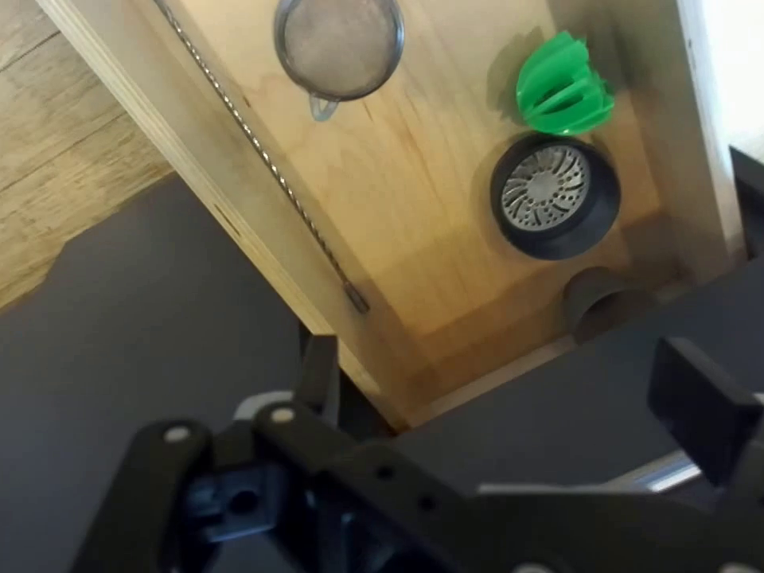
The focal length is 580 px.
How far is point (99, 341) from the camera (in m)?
0.602
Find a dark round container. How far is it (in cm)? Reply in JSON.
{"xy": [599, 212], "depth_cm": 42.4}
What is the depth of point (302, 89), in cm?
36.3
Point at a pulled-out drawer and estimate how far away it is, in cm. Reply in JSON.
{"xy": [411, 208], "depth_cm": 42.5}
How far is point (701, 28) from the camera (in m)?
0.295
